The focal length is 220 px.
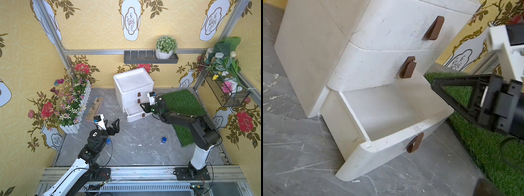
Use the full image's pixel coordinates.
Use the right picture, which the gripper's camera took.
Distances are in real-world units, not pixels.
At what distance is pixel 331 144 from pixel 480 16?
2.239 ft

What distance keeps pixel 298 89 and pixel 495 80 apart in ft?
0.973

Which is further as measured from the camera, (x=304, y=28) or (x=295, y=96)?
(x=295, y=96)

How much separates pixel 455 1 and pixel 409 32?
0.258ft

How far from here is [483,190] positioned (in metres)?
0.096

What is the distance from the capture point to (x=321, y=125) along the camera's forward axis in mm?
351

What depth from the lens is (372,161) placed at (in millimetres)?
304

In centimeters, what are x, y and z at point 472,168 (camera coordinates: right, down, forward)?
(16.8, 13.8, 52.3)

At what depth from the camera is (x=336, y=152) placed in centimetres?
33.8

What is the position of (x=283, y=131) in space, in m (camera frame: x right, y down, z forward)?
(-0.161, 0.045, 0.305)

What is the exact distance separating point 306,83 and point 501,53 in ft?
0.990

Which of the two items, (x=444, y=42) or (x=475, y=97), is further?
(x=444, y=42)

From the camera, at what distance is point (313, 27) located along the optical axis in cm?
29.6

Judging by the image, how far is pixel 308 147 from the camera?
313 millimetres

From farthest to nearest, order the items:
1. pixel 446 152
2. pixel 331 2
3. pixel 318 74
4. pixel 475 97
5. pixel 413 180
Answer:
pixel 446 152
pixel 413 180
pixel 475 97
pixel 318 74
pixel 331 2

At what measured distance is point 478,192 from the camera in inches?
3.94

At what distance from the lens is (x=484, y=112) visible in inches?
12.73
